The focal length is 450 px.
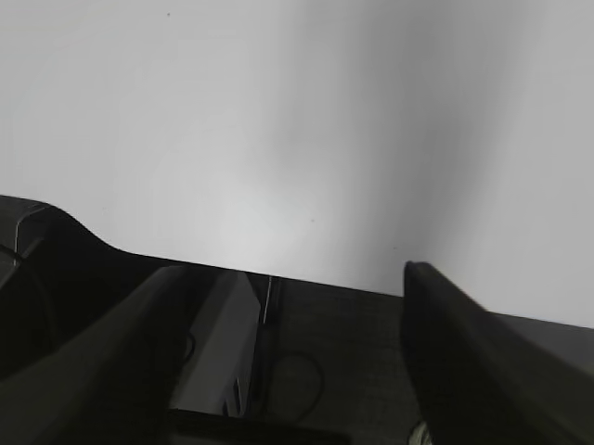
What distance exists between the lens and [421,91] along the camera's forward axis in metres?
0.272

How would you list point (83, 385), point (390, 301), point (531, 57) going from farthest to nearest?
point (390, 301)
point (531, 57)
point (83, 385)

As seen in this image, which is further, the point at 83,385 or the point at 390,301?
the point at 390,301

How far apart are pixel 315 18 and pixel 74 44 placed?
5.78 inches

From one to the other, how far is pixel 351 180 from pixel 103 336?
0.707ft

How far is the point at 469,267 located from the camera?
0.290 m

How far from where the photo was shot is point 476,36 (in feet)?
0.865

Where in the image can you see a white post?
[217,344]

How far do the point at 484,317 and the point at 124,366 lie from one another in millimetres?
69

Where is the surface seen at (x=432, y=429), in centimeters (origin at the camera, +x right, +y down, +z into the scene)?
(2.9, 5.0, 10.1)

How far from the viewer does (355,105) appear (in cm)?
27.6

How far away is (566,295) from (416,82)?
164mm

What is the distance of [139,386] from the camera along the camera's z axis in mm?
89

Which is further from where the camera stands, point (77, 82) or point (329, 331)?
point (329, 331)

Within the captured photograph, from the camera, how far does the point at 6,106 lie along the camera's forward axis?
11.39 inches

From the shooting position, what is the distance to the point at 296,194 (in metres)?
0.288

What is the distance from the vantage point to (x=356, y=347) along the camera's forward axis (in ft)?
3.699

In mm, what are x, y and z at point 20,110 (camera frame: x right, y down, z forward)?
(-175, -60, 289)
